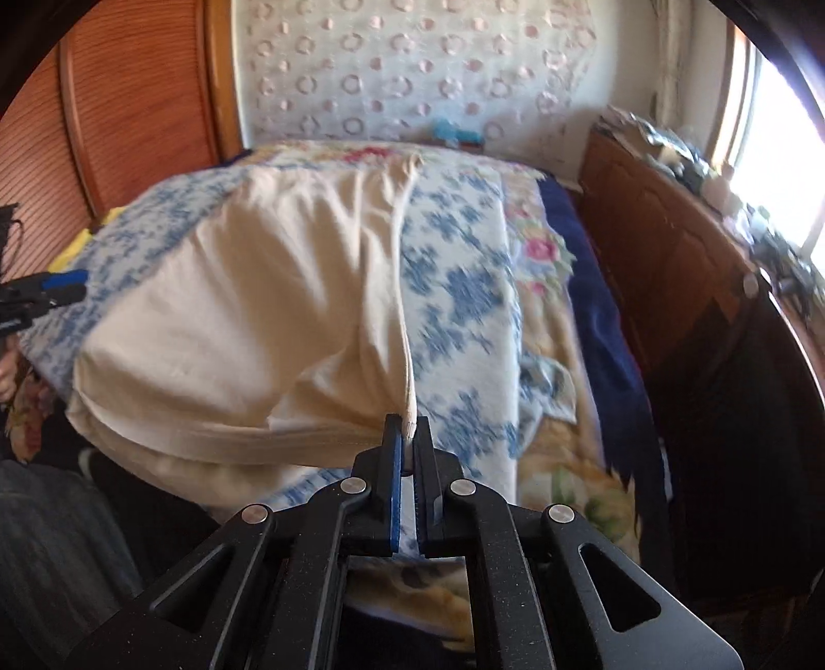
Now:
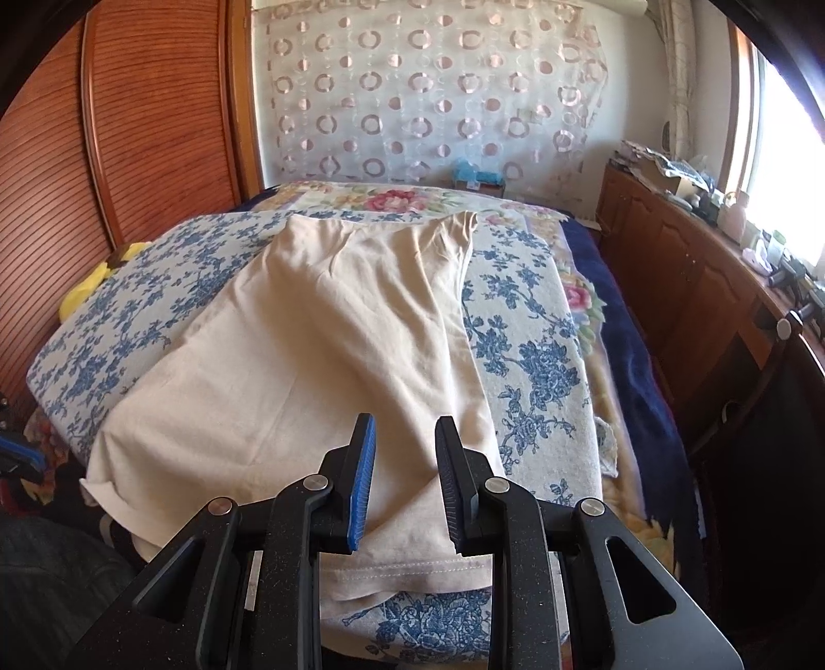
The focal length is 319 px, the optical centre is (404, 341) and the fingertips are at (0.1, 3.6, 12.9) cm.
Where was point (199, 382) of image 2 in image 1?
[165, 314]
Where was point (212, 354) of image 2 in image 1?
[176, 290]
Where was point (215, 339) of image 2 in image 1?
[179, 277]
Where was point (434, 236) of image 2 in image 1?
[377, 177]
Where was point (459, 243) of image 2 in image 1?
[399, 181]
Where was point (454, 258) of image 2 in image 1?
[393, 196]
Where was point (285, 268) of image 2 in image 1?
[241, 212]
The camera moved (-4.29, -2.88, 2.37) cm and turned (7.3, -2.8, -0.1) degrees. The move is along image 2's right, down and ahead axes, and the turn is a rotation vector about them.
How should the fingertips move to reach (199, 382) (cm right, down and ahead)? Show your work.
In image 1: (165, 314)
Lens distortion: too large to triangulate
Depth by eye ≈ 18.3 cm
Right of the camera ≈ -13.9 cm
Down from the camera ≈ 2.8 cm
From the fingertips = (right, down, depth) - fingertips = (-13.9, 2.8, 18.3) - (0.1, 3.6, 12.9) = (-14.0, -0.8, 5.4) cm
Between the fingers? no
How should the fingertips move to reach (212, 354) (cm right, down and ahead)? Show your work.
In image 1: (176, 290)
Lens distortion: too large to triangulate
Depth by eye ≈ 20.6 cm
Right of the camera ≈ -14.3 cm
Down from the camera ≈ 1.0 cm
From the fingertips = (right, down, depth) - fingertips = (-14.3, 1.0, 20.6) - (0.1, 3.6, 12.9) = (-14.4, -2.6, 7.7) cm
Between the fingers? no
